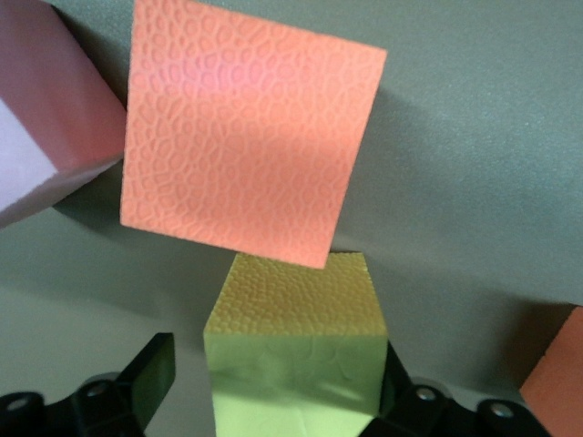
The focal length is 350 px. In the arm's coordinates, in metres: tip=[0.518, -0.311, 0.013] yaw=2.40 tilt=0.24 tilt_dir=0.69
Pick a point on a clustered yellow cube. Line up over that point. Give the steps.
Clustered yellow cube: pixel (291, 300)
Going straight down, the gripper lands at: (272, 355)
Gap right in the image: about 0.011 m
Gap up in the image: about 0.043 m
Image right, in the arm's axes = (cos(yaw), sin(yaw)) = (cos(2.40), sin(2.40)) = (-0.737, 0.675)
Image up, in the arm's axes = (-sin(yaw), cos(yaw)) = (-0.675, -0.737)
Move = gap right * image right + gap up * image up = 0.011 * (-0.737, 0.675) + 0.043 * (-0.675, -0.737) = (-0.037, -0.024) m
Target = tip + move = (0.518, -0.311) + (-0.037, -0.024) = (0.481, -0.335) m
Distance to move = sqrt((-0.037)^2 + (-0.024)^2) = 0.044 m
Lined up already (within 0.02 m)? 0.044 >= 0.02, so no
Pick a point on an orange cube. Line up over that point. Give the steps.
Orange cube: pixel (245, 145)
Going straight down, the gripper lands at: (272, 355)
Gap right in the image: about 0.001 m
Gap up in the image: about 0.101 m
Image right, in the arm's axes = (cos(yaw), sin(yaw)) = (cos(2.40), sin(2.40)) = (-0.737, 0.675)
Image up, in the arm's axes = (-sin(yaw), cos(yaw)) = (-0.675, -0.737)
Move = gap right * image right + gap up * image up = 0.001 * (-0.737, 0.675) + 0.101 * (-0.675, -0.737) = (-0.069, -0.074) m
Target = tip + move = (0.518, -0.311) + (-0.069, -0.074) = (0.449, -0.385) m
Distance to move = sqrt((-0.069)^2 + (-0.074)^2) = 0.101 m
Lined up already (within 0.02 m)? 0.101 >= 0.02, so no
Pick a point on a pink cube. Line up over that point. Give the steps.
Pink cube: pixel (46, 117)
Going straight down, the gripper lands at: (272, 355)
Gap right in the image: about -0.060 m
Gap up in the image: about 0.109 m
Image right, in the arm's axes = (cos(yaw), sin(yaw)) = (cos(2.40), sin(2.40)) = (-0.737, 0.675)
Image up, in the arm's axes = (-sin(yaw), cos(yaw)) = (-0.675, -0.737)
Move = gap right * image right + gap up * image up = -0.060 * (-0.737, 0.675) + 0.109 * (-0.675, -0.737) = (-0.029, -0.121) m
Target = tip + move = (0.518, -0.311) + (-0.029, -0.121) = (0.489, -0.432) m
Distance to move = sqrt((-0.029)^2 + (-0.121)^2) = 0.124 m
Lined up already (within 0.02 m)? 0.124 >= 0.02, so no
